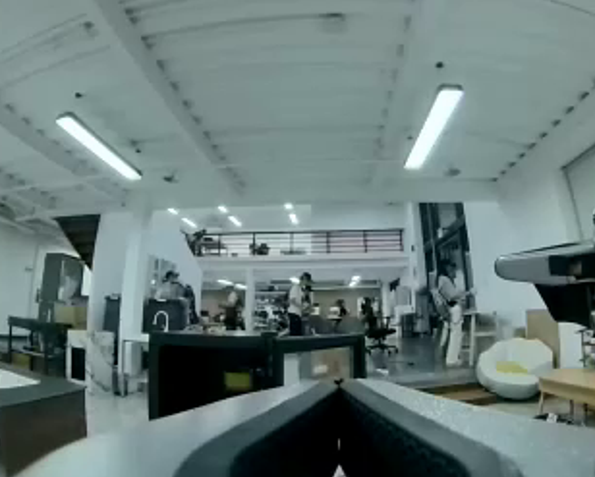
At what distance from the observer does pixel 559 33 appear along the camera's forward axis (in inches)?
54.58

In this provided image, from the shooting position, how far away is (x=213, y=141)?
318.1 centimetres

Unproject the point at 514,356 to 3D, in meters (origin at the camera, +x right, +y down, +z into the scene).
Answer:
(2.606, 1.484, 2.795)

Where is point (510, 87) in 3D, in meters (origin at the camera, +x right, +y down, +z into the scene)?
(1.956, -1.430, 2.061)

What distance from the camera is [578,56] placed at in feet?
4.98

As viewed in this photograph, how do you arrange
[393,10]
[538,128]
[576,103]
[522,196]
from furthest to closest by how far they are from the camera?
[522,196] → [538,128] → [576,103] → [393,10]

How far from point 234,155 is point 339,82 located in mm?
1644

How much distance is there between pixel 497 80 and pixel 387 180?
6.901 feet

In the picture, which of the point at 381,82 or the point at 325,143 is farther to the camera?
the point at 325,143

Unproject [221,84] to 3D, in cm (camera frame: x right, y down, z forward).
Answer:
(-69.4, -134.0, 234.3)

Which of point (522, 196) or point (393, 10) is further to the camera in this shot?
point (522, 196)

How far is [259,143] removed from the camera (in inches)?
127.53

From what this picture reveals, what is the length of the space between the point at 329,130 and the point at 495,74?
1.73 metres

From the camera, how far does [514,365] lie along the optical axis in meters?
2.69

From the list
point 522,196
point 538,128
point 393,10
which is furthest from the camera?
point 522,196

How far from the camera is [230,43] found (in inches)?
75.90

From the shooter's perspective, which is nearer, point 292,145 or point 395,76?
point 395,76

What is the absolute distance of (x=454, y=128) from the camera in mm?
2754

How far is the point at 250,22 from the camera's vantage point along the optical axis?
175.0cm

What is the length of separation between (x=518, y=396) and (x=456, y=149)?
9.725 ft

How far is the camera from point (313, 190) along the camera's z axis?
4.29 m

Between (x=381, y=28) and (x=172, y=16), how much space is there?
1.47 metres

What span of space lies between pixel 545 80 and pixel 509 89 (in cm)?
37.3
